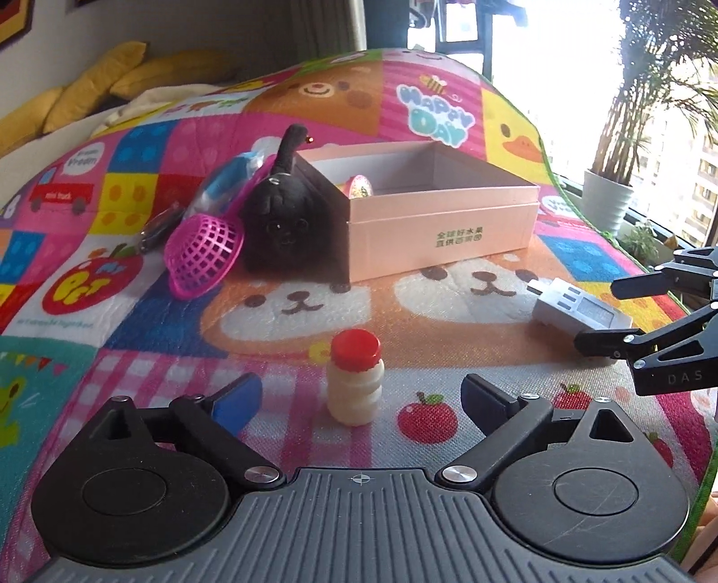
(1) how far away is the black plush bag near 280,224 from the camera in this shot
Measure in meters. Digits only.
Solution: 0.241
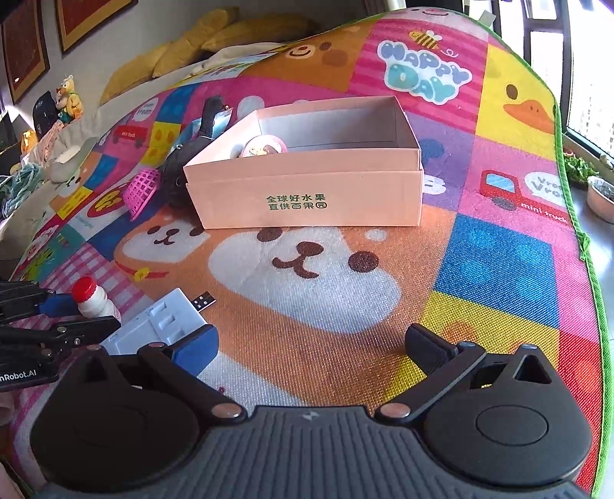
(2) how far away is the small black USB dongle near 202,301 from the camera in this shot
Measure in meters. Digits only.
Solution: 0.186
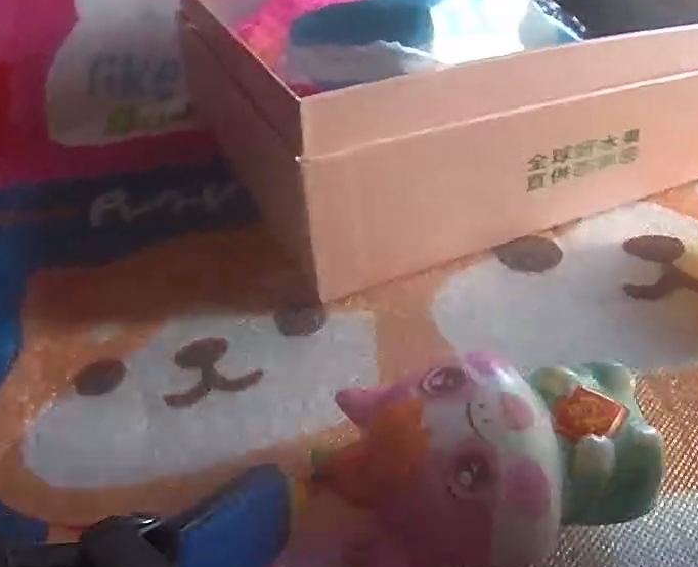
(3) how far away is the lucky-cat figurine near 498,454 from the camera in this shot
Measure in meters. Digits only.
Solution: 0.132
